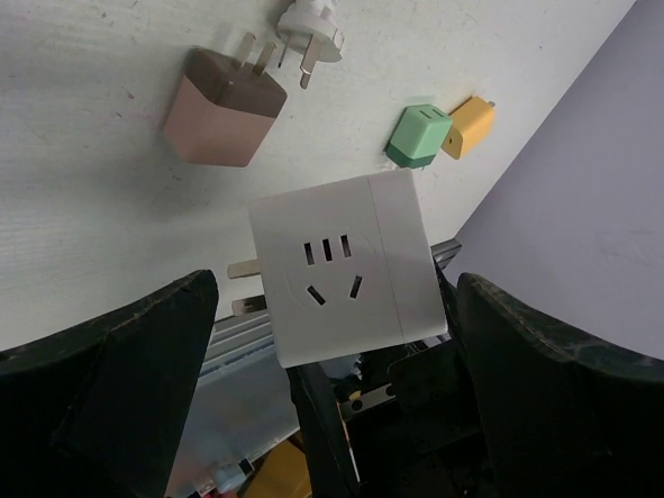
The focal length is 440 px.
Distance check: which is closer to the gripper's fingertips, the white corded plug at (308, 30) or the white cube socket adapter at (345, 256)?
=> The white cube socket adapter
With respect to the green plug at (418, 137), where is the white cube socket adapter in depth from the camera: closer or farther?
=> Closer
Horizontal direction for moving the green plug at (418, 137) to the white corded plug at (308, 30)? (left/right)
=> Left
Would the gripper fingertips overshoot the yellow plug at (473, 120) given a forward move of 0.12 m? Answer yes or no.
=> No
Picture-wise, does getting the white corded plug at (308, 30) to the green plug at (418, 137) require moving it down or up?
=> Down
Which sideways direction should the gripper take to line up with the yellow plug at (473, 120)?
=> Right
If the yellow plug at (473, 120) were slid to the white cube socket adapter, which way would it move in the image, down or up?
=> Down
